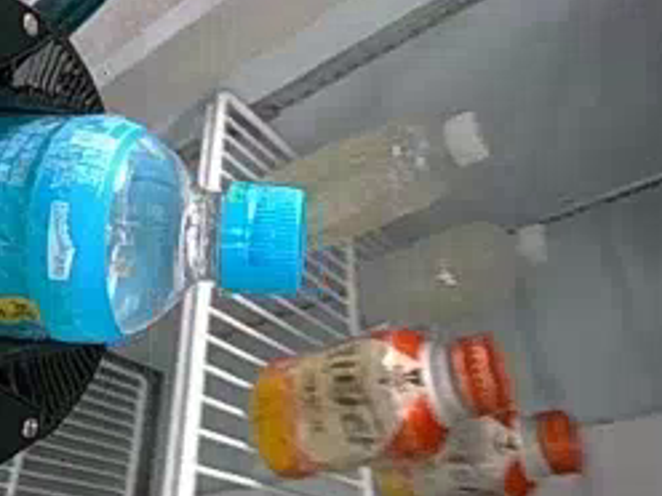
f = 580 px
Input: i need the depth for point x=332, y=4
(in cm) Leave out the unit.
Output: 36.8
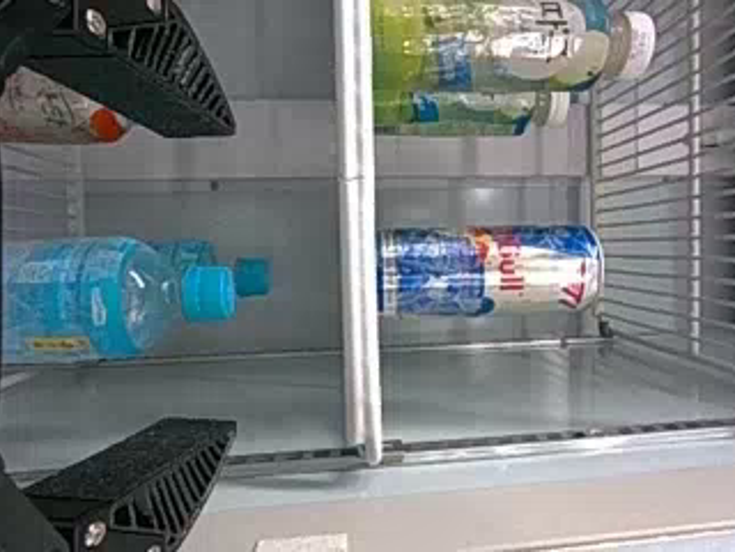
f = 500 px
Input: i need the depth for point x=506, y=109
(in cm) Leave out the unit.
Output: 39.5
